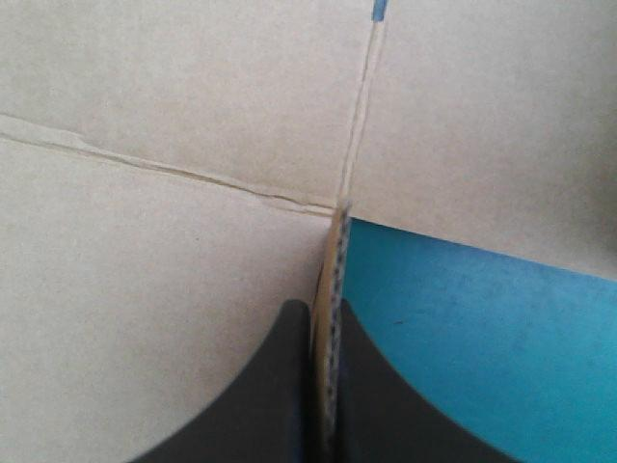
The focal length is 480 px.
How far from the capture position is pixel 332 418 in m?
0.080

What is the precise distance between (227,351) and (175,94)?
9.2 cm

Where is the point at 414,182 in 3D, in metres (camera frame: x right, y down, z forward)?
(0.035, -0.009, 0.156)

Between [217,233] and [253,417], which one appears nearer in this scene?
[253,417]

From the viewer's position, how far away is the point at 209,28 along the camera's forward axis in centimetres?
15.0

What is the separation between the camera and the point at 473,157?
15.3 centimetres

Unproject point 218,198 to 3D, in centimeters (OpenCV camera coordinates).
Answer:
(-3.0, -0.4, 16.2)

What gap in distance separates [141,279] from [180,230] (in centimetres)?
2.4

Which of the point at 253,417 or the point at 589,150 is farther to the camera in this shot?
the point at 589,150

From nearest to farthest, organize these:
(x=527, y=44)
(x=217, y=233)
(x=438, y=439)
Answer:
(x=438, y=439)
(x=527, y=44)
(x=217, y=233)

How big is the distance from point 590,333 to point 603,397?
26mm

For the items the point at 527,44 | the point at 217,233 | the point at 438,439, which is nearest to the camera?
the point at 438,439

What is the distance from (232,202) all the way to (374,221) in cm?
4.8

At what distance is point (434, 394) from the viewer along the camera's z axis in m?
0.173

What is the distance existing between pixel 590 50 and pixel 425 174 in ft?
0.194

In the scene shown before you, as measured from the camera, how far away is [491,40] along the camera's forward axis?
14.4cm

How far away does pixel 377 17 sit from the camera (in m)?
0.146

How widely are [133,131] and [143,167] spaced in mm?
12

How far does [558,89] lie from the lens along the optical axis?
5.74 inches

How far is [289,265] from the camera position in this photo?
0.165 m

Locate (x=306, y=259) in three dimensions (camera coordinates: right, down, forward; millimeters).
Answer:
(0, 18, 165)

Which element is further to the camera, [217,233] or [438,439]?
[217,233]

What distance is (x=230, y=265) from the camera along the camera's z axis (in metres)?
0.167
